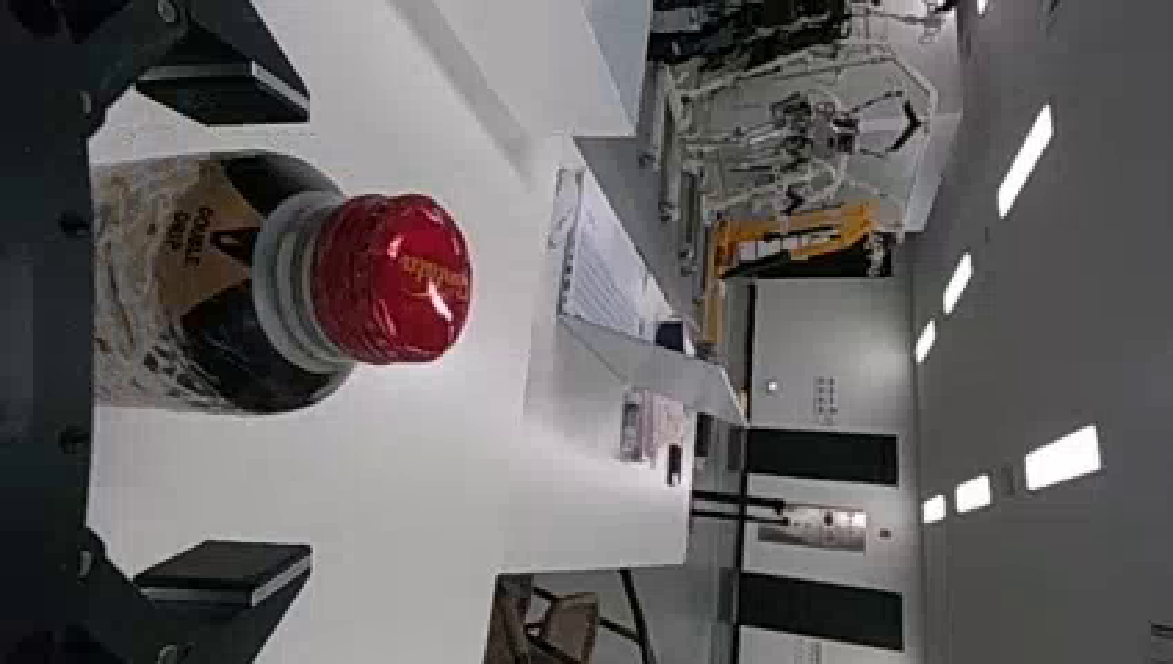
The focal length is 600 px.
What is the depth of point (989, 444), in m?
5.488
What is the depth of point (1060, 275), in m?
4.185
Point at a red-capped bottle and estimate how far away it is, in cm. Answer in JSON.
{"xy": [275, 283], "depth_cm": 12.6}
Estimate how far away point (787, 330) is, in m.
8.675
